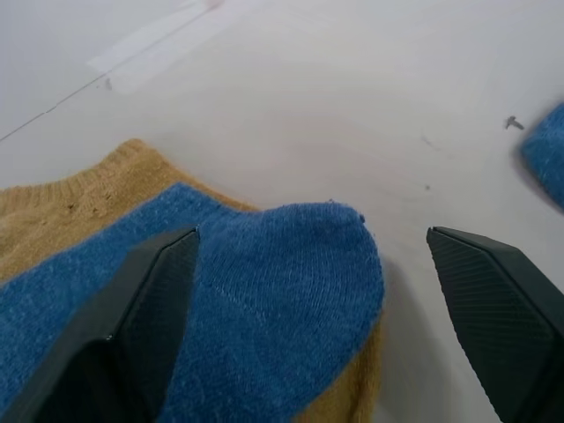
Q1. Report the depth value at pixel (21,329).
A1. 10 cm, roughly.

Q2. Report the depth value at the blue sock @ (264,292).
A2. 10 cm, roughly.

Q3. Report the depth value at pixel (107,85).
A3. 18 cm, roughly.

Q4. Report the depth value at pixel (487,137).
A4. 13 cm, roughly.

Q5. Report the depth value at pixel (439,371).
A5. 9 cm, roughly.

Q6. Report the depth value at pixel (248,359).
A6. 9 cm, roughly.

